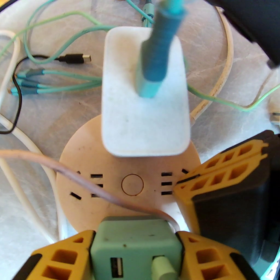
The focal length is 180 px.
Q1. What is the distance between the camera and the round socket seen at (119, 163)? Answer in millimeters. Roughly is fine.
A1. 113 millimeters

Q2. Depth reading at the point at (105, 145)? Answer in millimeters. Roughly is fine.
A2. 60 millimeters

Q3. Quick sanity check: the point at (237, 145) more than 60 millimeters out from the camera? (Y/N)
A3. Y

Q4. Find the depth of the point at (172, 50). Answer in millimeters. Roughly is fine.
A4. 64 millimeters

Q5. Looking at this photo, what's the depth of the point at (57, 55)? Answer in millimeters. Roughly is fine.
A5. 145 millimeters

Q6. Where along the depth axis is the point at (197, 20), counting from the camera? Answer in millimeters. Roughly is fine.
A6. 169 millimeters

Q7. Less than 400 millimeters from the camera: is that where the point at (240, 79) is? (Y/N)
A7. Y

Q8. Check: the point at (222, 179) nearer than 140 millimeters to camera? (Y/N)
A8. Y

